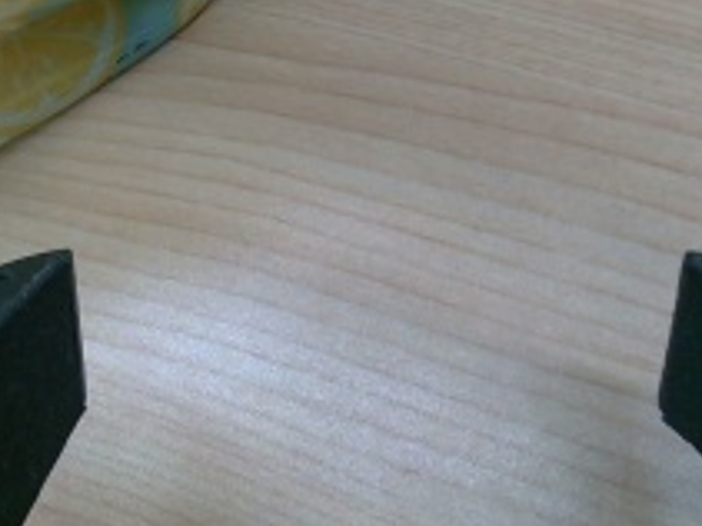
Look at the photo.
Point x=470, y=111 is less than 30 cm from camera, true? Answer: Yes.
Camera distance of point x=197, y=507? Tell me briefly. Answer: Maybe 12.0 cm.
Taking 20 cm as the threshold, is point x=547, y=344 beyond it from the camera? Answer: No.
